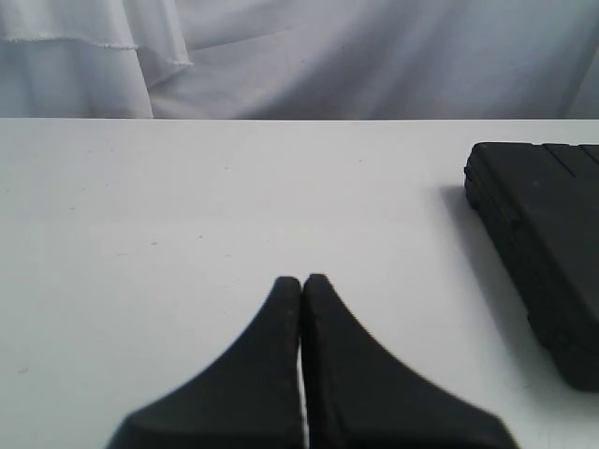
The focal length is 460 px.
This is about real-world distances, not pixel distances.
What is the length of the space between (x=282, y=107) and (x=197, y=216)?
47.3cm

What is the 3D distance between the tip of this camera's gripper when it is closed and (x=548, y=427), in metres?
0.24

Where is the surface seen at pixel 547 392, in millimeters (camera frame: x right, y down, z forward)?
(161, 121, 299)

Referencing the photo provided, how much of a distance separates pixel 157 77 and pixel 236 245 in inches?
21.51

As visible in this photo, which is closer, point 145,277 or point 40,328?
point 40,328

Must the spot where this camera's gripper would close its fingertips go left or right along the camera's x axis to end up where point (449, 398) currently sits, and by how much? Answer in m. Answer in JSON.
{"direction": "right", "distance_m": 0.019}

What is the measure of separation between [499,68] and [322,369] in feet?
2.99

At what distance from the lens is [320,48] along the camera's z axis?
32.89 inches

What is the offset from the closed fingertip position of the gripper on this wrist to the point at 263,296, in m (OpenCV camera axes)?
(-0.029, 0.043, 0.250)

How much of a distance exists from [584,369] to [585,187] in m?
0.18

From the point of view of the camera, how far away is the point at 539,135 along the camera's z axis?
2.031ft

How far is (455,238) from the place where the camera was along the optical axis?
0.43 m

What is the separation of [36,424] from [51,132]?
0.46m

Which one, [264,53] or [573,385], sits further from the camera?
[264,53]

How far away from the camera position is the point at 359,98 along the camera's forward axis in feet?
2.91

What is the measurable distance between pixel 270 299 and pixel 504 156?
1.347 feet

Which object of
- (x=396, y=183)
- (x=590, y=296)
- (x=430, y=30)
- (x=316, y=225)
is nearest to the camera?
(x=590, y=296)

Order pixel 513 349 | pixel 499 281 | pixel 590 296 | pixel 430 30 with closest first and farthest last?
pixel 590 296 → pixel 513 349 → pixel 499 281 → pixel 430 30

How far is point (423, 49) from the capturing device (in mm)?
839

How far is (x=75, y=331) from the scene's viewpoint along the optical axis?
0.34 m

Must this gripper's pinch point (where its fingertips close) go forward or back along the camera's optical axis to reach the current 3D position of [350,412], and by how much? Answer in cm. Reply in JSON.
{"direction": "back", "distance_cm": 6.2}

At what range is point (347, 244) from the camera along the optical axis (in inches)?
16.75

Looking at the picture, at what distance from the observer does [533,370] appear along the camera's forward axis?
12.31 inches

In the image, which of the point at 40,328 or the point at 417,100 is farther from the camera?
the point at 417,100

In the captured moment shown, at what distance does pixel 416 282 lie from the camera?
0.38 meters

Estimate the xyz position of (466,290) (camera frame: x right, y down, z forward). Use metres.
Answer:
(0.137, 0.070, 0.376)

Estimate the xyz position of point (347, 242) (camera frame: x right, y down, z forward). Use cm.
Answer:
(4.6, 3.6, 42.8)
